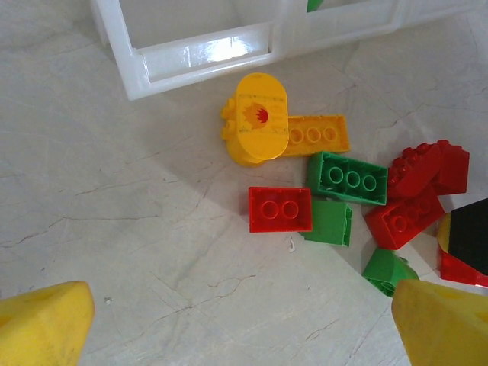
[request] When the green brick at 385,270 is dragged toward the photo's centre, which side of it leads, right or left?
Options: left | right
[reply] left
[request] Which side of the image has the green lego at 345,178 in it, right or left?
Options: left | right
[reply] right
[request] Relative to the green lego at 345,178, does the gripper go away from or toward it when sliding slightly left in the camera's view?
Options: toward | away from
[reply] away from
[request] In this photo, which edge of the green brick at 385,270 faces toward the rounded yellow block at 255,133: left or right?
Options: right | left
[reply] left
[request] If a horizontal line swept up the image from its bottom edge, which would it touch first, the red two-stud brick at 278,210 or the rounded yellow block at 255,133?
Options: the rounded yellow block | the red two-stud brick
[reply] the red two-stud brick
